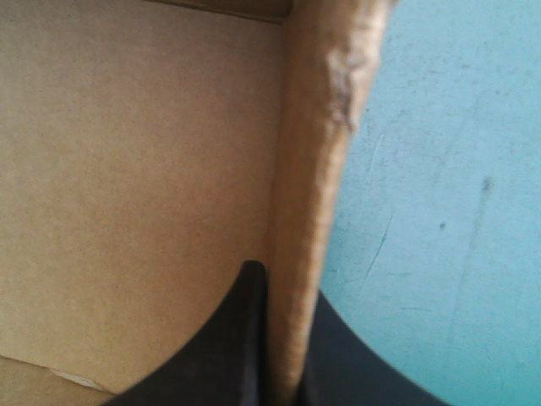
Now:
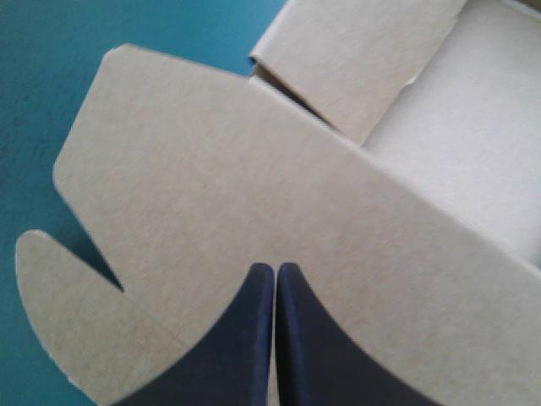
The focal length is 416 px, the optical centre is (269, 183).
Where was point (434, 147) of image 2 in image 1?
out of view
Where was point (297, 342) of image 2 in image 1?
on the gripper
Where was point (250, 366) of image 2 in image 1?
on the gripper
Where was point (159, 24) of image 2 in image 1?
out of view
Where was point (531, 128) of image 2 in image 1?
out of view
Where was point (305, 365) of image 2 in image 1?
on the gripper
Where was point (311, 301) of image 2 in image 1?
on the gripper
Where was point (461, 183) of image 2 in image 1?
out of view
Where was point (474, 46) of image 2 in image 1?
out of view
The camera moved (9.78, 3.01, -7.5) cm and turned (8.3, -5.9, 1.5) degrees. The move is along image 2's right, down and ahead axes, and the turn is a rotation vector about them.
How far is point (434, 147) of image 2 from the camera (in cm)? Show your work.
Same point in image 1: out of view, so can't triangulate
Depth ≈ 32.5 cm
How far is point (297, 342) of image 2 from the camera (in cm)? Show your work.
Same point in image 1: it moves with the camera, so can't triangulate
Depth ≈ 7.9 cm
